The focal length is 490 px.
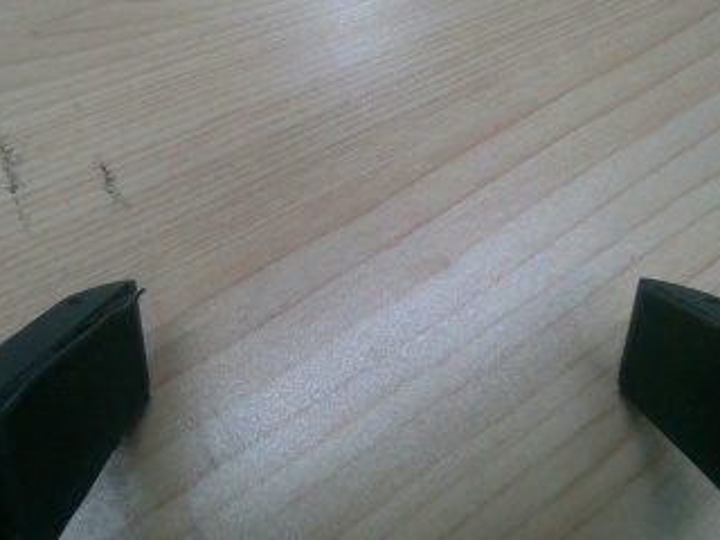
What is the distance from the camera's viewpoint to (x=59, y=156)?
118mm

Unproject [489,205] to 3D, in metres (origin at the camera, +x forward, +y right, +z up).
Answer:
(0.117, 0.030, 0.015)

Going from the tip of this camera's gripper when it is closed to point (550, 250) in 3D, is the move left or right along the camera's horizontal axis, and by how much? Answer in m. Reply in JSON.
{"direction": "right", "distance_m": 0.040}

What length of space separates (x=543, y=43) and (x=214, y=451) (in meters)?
0.137

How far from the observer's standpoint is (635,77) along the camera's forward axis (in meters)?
0.138

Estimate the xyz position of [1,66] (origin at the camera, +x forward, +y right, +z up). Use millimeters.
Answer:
(131, -101, 57)

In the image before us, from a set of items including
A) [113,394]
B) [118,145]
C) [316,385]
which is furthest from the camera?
[118,145]

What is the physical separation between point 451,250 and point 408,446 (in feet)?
0.143

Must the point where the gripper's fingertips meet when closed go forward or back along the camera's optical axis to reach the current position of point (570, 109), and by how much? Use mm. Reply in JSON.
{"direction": "forward", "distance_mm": 18}

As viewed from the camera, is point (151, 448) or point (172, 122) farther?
point (172, 122)

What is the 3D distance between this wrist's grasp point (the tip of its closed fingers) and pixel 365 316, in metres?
0.011

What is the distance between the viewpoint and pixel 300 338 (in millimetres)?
101

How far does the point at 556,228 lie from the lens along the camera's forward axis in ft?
0.378

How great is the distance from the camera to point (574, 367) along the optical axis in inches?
3.97

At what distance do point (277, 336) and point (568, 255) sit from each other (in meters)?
0.067

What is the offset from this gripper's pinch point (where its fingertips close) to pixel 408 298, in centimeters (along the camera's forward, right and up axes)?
(-0.8, 0.7, 0.1)

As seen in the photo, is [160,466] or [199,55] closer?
[160,466]

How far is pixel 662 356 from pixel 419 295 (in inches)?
1.76

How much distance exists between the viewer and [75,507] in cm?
6.3

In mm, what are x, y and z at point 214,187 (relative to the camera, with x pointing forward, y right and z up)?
(116, -35, 20)

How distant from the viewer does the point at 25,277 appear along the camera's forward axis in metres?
0.103

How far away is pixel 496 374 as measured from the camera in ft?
0.326

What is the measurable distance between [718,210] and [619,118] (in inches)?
1.29

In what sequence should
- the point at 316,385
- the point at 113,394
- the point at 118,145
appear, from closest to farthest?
the point at 113,394
the point at 316,385
the point at 118,145

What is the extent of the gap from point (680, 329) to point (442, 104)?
0.080 meters

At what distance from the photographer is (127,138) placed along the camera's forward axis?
0.121m

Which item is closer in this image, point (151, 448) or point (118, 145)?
point (151, 448)
